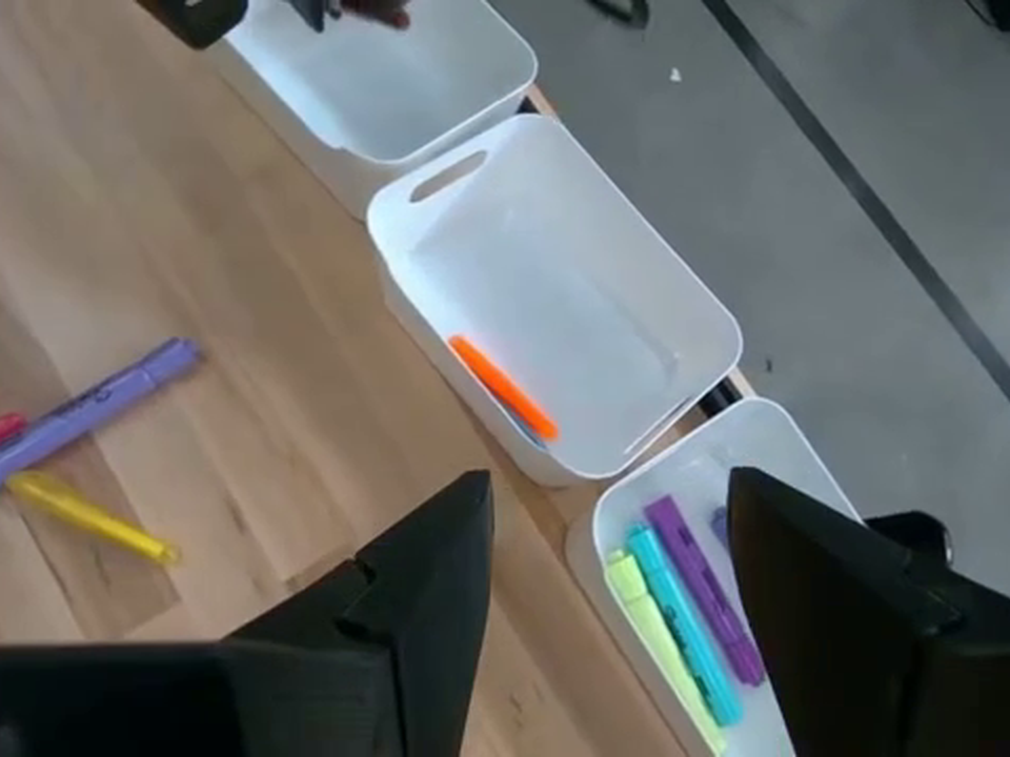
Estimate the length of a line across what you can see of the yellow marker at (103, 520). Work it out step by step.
True span ≈ 9.0 cm
Endpoints: (13, 476), (178, 558)
Span in pixels = √((178 - 13)² + (558 - 476)²) = 184 px
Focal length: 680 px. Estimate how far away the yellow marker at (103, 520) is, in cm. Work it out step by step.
Distance = focal length · true span / span in pixels = 680 · 9.0 / 184 = 33.3 cm
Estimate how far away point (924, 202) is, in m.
1.835
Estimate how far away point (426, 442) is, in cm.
40.6
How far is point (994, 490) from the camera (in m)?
1.565
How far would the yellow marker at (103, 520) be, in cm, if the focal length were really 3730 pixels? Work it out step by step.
Distance = focal length · true span / span in pixels = 3730 · 9.0 / 184 = 182.4 cm
